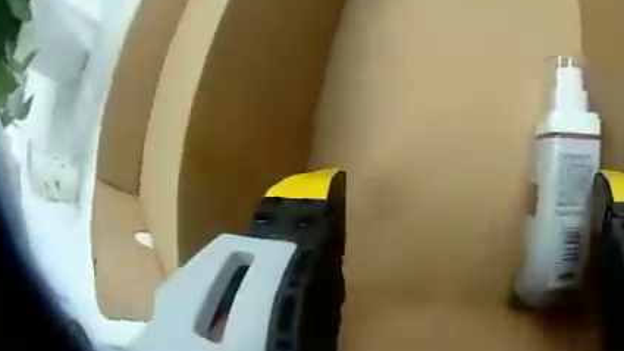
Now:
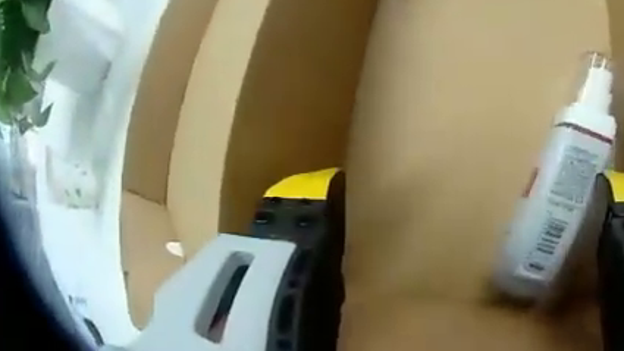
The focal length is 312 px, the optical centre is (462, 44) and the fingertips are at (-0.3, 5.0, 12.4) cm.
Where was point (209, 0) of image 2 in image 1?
out of view
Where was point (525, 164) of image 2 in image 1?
[507, 163]
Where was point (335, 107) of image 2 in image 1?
[299, 100]
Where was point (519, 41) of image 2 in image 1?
[490, 38]
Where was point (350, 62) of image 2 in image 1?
[318, 54]
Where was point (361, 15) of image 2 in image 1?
[331, 6]
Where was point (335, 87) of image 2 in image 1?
[301, 79]
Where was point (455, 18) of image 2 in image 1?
[426, 11]
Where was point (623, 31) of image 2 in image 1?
[596, 31]
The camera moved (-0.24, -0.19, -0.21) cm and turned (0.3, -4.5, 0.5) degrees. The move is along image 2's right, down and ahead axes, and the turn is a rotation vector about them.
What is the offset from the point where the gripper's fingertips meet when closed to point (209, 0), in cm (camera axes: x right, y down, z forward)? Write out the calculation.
Match in image 1: out of view, so can't triangulate
Depth ≈ 17.7 cm
Right of the camera ≈ -19.3 cm
Down from the camera ≈ -3.3 cm
Offset = (right, down, depth) - fingertips = (-19.3, -3.3, 17.7) - (-0.3, 5.0, 12.4) = (-19.0, -8.3, 5.3) cm
Between the fingers? no
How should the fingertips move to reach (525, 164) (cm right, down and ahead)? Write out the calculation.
Match in image 1: (507, 163)
Lens distortion: small
Without the rotation = (507, 163) rotated by (-0.3, 4.5, -0.5) degrees = (534, 166)
Shift in x = 534 - 525 = 9 px, too small to triangulate
Depth ≈ 14.8 cm
Right of the camera ≈ 3.2 cm
Down from the camera ≈ 6.1 cm
Offset = (right, down, depth) - fingertips = (3.2, 6.1, 14.8) - (-0.3, 5.0, 12.4) = (3.5, 1.1, 2.4) cm
Between the fingers? no
